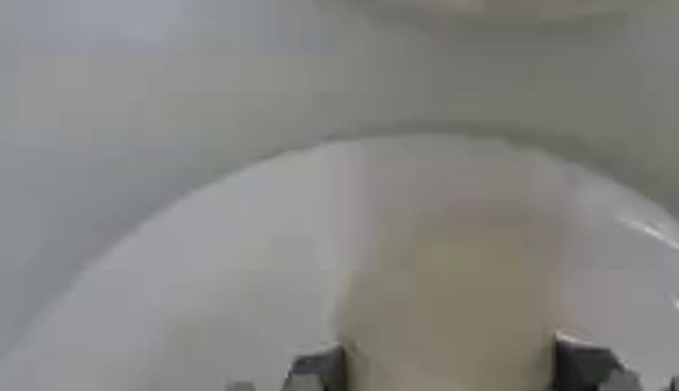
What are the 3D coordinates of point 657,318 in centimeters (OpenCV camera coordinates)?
(11.0, 4.3, 24.2)

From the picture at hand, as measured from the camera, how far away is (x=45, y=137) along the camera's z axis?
26.9 centimetres

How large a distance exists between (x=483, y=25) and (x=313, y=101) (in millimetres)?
71

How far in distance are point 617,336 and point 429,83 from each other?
0.113m

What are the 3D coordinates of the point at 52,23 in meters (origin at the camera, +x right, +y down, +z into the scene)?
(-0.103, -0.062, 0.274)

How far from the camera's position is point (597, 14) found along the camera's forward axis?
251mm

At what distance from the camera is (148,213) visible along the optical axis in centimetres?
26.6

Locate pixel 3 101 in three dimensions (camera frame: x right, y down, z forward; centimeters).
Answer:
(-11.8, -3.3, 27.1)

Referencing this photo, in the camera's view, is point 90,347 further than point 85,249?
No

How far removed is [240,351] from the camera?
0.249 meters

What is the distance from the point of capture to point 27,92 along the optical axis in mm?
271

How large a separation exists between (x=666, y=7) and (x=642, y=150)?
0.193 ft

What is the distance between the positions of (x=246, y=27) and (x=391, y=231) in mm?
94

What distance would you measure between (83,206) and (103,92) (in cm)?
4.1

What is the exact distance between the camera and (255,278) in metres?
0.245

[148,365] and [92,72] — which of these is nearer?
[148,365]

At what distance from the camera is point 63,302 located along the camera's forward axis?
236 mm

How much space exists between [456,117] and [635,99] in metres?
0.070

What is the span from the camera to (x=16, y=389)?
235 millimetres

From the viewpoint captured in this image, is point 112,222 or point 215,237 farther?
point 112,222

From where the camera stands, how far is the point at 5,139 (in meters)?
0.269
